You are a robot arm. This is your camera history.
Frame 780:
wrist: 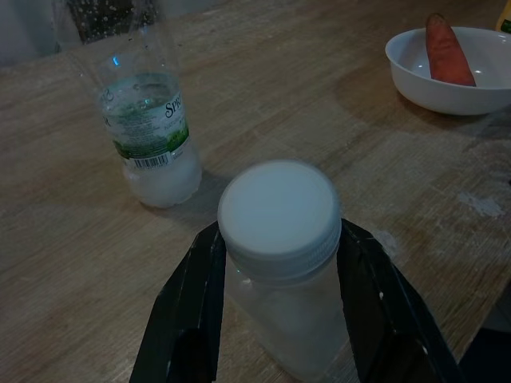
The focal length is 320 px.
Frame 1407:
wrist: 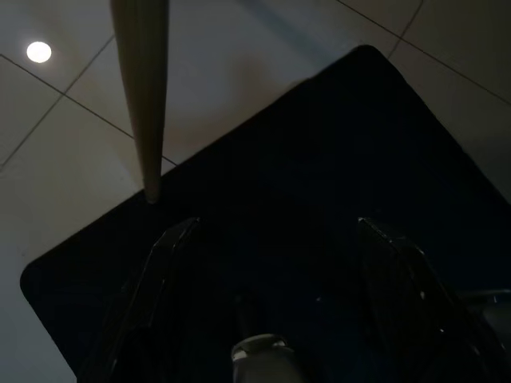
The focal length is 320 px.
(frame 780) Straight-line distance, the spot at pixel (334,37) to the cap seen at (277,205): 53 cm.
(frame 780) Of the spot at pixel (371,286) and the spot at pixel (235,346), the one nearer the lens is the spot at pixel (371,286).
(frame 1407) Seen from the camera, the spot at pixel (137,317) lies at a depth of 6 cm.
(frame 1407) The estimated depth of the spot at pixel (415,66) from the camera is 84 cm.
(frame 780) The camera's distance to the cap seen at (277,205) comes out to 9 cm.
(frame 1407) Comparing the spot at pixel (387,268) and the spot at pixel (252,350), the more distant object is the spot at pixel (252,350).
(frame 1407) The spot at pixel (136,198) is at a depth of 67 cm.
